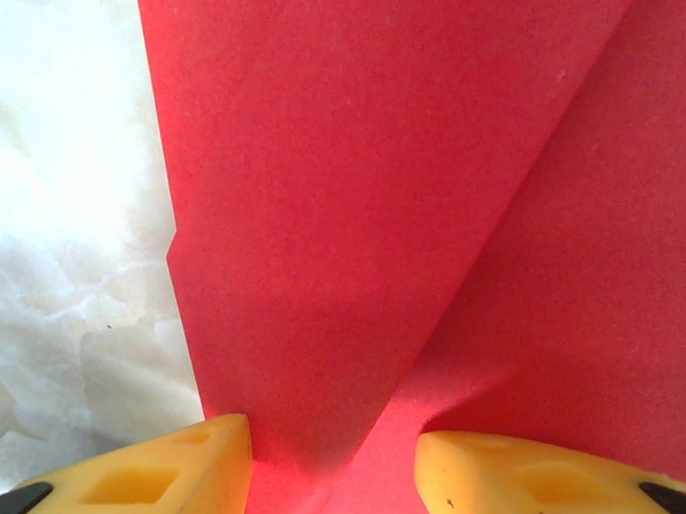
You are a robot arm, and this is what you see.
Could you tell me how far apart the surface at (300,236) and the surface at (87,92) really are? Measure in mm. 41 millimetres.
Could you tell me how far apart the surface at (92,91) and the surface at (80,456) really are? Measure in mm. 103 millimetres.
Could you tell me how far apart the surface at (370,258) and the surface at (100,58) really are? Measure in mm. 52 millimetres.
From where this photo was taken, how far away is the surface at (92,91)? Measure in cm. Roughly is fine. 7 centimetres.
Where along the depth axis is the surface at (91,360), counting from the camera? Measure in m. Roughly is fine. 0.10 metres.
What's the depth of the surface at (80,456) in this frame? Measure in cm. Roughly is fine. 12 centimetres.
